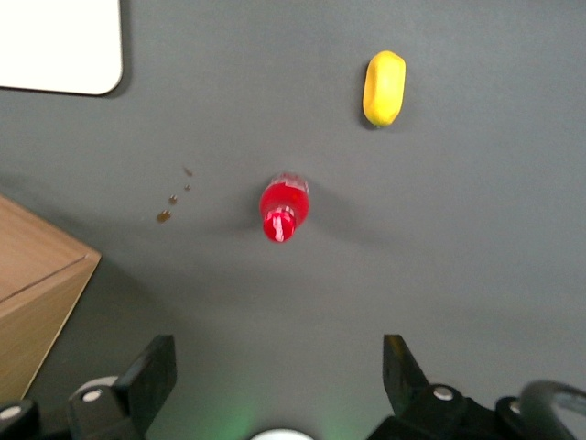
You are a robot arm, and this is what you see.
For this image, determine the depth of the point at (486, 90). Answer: About 440 mm
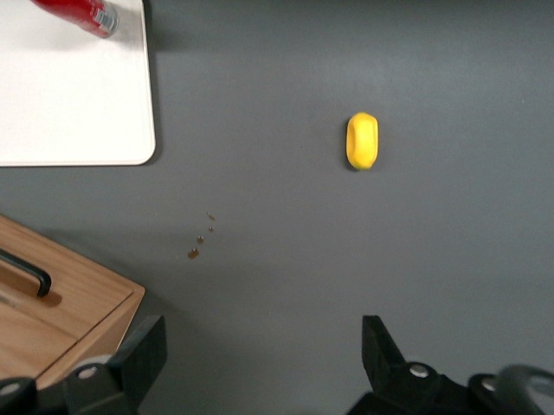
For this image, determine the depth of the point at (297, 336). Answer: About 598 mm
